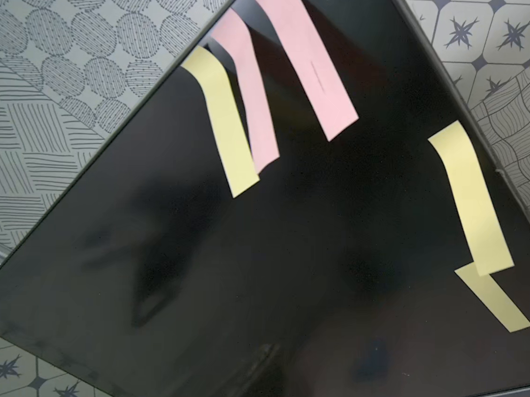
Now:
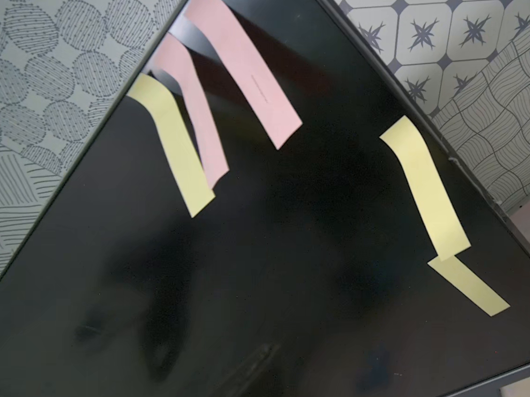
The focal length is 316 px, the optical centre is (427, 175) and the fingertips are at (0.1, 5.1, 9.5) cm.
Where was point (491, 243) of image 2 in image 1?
[523, 260]
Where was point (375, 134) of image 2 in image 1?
[424, 136]
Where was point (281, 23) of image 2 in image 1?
[345, 13]
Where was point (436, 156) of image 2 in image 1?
[484, 166]
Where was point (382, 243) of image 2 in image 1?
[394, 235]
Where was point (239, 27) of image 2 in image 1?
[305, 12]
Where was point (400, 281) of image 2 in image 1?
[405, 274]
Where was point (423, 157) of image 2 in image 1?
[471, 166]
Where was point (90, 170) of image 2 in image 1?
[133, 134]
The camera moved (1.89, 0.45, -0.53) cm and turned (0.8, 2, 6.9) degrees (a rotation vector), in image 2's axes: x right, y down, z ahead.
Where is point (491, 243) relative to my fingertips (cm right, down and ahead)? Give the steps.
Match in image 1: (523, 260)
Lens distortion: small
Without the rotation = (523, 260) rotated by (-0.8, -2, -6.9) degrees = (521, 252)
Disparity in x = 521 - 491 = 30 px
Pixels from centre = 521 - 427 = 94 px
Depth = (focal length * move right - pixels from centre * move ahead) / disparity = (316 * 1.89 - 94 * (-0.53)) / 30 = (597.24 - (-49.82)) / 30 = 647.06 / 30 = 21.6 cm
Right of the camera: about 4.4 cm
Down from the camera: about 4.3 cm
From the fingertips = (right, down, depth) - fingertips = (4.4, 4.3, 21.6) - (0.1, 5.1, 9.5) = (4.3, -0.8, 12.1) cm
If I closed now, would that point be between the fingertips? no
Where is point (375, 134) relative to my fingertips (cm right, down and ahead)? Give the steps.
Match in image 1: (424, 136)
Lens distortion: small
Without the rotation = (424, 136) rotated by (-0.8, -2, -6.9) degrees = (409, 142)
Disparity in x = 409 - 375 = 34 px
Pixels from centre = 409 - 427 = -18 px
Depth = (focal length * move right - pixels from centre * move ahead) / disparity = (316 * 1.89 - (-18) * (-0.53)) / 34 = (597.24 - 9.54) / 34 = 587.7 / 34 = 17.3 cm
Right of the camera: about -2.8 cm
Down from the camera: about -2.1 cm
From the fingertips = (right, down, depth) - fingertips = (-2.8, -2.1, 17.3) - (0.1, 5.1, 9.5) = (-2.9, -7.2, 7.8) cm
If I closed now, would that point be between the fingertips? no
